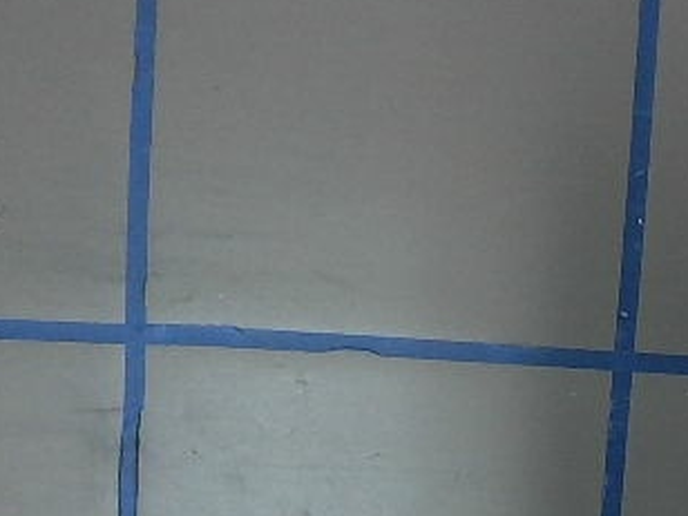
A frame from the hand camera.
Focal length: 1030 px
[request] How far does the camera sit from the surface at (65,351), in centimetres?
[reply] 52.5
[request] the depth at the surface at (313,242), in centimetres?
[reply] 51.3
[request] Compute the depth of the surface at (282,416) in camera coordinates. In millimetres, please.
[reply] 515
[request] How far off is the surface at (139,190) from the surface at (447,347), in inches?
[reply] 6.6
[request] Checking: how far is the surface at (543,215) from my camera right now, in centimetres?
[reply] 50.1
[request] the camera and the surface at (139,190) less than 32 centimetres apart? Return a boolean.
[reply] False
